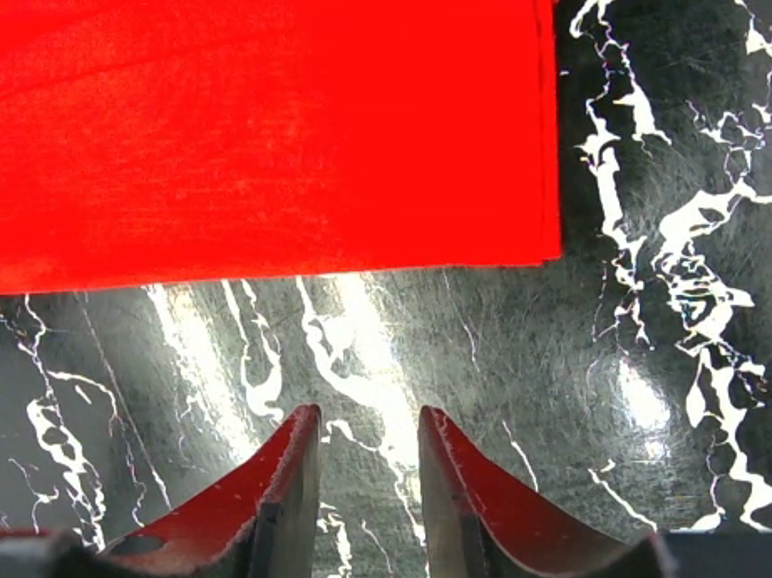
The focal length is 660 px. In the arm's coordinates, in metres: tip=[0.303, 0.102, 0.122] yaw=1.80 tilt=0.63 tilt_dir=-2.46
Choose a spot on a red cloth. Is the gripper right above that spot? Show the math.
Red cloth: at (76, 106)
Going straight down, the gripper lands at: (460, 301)
Gap right in the image ≈ -0.157 m
Gap up in the image ≈ 0.074 m
Image right, in the arm's axes = (cos(yaw), sin(yaw)) = (cos(1.80), sin(1.80)) = (-0.227, 0.974)
Image up, in the arm's axes = (-sin(yaw), cos(yaw)) = (-0.974, -0.227)
Move = gap right * image right + gap up * image up = -0.157 * (-0.227, 0.974) + 0.074 * (-0.974, -0.227) = (-0.036, -0.170) m
Target = tip + move = (0.303, 0.102) + (-0.036, -0.170) = (0.267, -0.068) m
Distance to move = sqrt((-0.036)^2 + (-0.170)^2) = 0.174 m
Lined up (within 0.02 m)? 0.174 >= 0.02, so no
